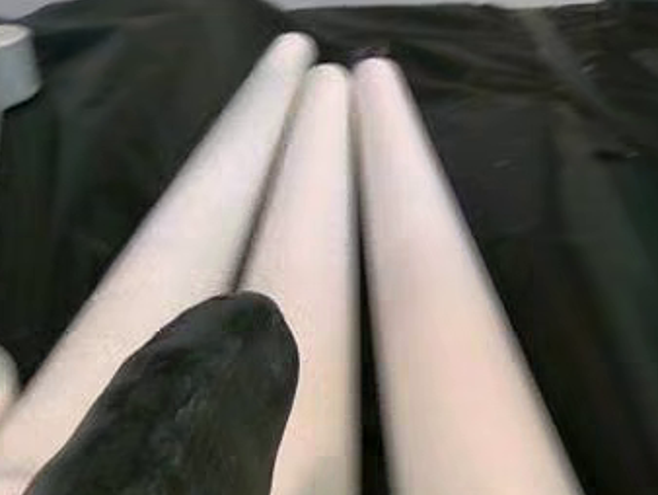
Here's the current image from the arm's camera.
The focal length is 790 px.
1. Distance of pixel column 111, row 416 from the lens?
Roughly 71 mm from the viewpoint.
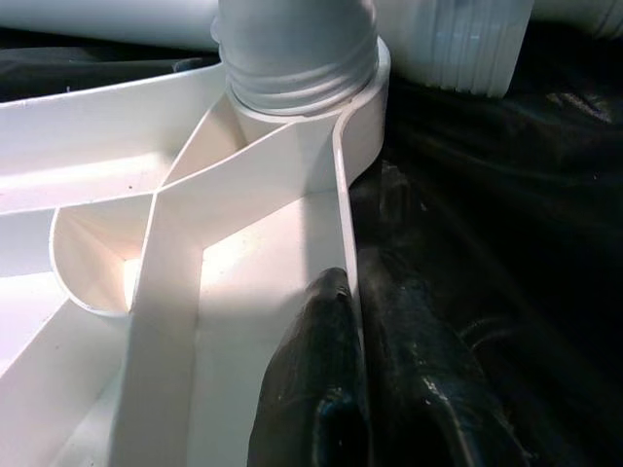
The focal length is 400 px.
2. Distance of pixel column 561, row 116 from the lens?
Roughly 155 mm from the viewpoint.
